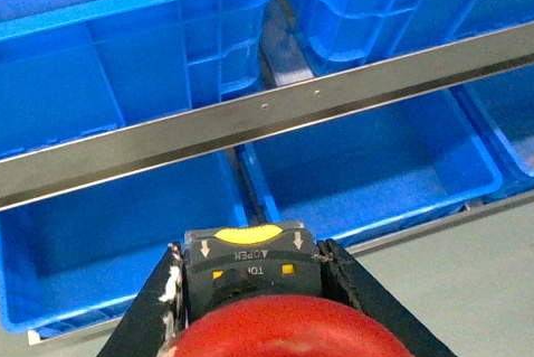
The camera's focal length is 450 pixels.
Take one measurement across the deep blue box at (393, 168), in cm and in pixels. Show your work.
Real size ≈ 42.5 cm
Opposite edges: (260, 205), (480, 144)
Size in the image = sqrt((480 - 260)^2 + (205 - 144)^2) = 228 px
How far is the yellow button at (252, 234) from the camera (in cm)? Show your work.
Real size ≈ 1.2 cm
Opposite edges: (219, 238), (280, 232)
Size in the image = sqrt((280 - 219)^2 + (238 - 232)^2) = 61 px
Depth = focal length * real size / size in the image = 450 * 1.2 / 61 = 8.9 cm
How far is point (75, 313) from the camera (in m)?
0.706
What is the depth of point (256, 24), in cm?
35.0
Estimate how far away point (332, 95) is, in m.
0.467
